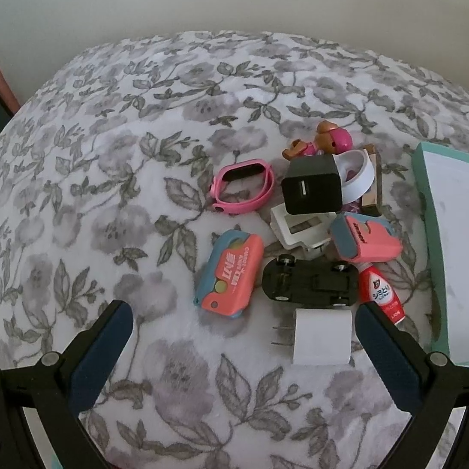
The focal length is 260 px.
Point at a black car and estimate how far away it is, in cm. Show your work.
Position in the image: (304, 282)
Opposite edges: (307, 306), (313, 260)
Apparent size = sqrt((313 - 307)**2 + (306 - 260)**2) = 46 px
Physical size ~ 3.6 cm
Distance = focal length * physical size / apparent size = 260 * 3.6 / 46 = 20.3 cm
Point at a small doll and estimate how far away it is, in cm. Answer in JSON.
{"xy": [332, 139], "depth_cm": 24.2}
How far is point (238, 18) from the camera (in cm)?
44.9
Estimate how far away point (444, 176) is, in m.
0.24
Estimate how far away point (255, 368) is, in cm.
18.8
